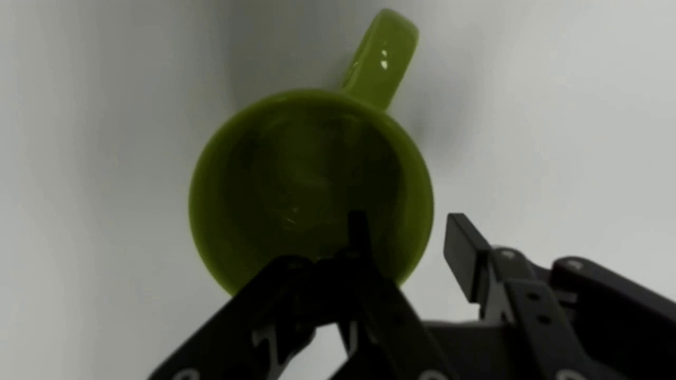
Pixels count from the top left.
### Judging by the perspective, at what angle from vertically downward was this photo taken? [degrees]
Around 16 degrees

